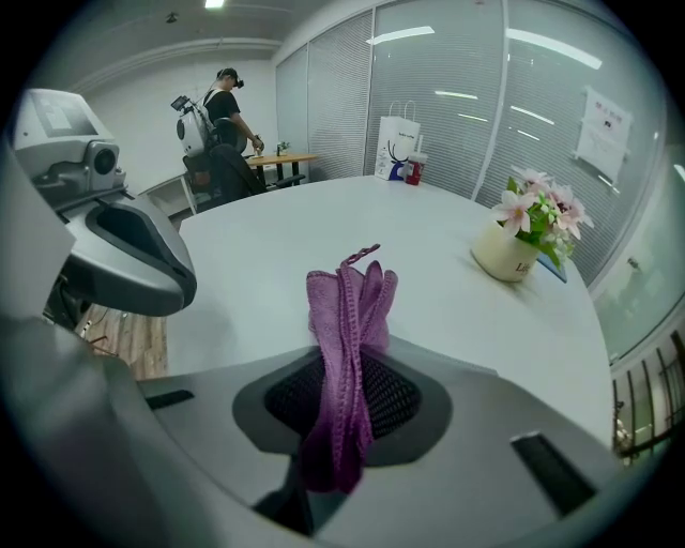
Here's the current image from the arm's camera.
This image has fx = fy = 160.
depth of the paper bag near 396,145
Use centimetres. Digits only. 57.9
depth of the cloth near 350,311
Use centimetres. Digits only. 10.0
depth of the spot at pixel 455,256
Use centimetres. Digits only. 25.8
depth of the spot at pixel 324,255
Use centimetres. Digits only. 24.1
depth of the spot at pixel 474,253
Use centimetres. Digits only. 25.6
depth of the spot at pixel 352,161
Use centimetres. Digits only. 161.5
